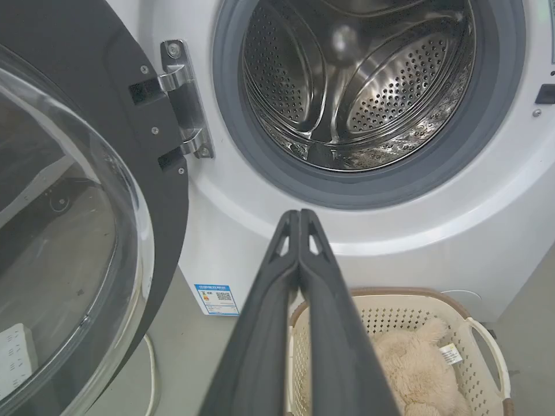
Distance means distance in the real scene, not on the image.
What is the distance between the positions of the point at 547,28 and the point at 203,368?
2.370ft

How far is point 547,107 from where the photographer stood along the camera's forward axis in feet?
0.91

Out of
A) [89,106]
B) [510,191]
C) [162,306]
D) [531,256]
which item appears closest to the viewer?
[89,106]

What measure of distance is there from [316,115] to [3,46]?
33.3 centimetres

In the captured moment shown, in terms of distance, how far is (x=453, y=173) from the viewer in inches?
13.75

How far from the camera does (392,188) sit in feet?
1.25

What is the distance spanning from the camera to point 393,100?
38.0cm

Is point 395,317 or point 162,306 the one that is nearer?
point 395,317

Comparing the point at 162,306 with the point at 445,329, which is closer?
the point at 445,329

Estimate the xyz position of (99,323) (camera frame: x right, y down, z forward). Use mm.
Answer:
(-167, 109, 281)

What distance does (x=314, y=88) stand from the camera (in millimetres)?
397

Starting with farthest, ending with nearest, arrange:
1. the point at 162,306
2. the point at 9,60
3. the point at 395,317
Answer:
the point at 162,306
the point at 395,317
the point at 9,60

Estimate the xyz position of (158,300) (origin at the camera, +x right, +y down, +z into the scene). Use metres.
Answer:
(-0.144, 0.111, 0.358)

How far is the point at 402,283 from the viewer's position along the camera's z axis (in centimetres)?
47.3

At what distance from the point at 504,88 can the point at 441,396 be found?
41.5 cm

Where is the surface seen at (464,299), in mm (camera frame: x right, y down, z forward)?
(337, 168, 480)

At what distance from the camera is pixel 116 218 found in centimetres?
27.6

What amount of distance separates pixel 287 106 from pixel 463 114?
241 millimetres

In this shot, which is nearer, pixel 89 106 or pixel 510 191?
pixel 89 106

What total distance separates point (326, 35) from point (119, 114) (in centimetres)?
25.9

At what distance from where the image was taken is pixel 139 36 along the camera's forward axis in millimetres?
293

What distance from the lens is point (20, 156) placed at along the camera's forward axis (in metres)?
0.21

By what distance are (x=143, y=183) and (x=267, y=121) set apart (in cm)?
20.9
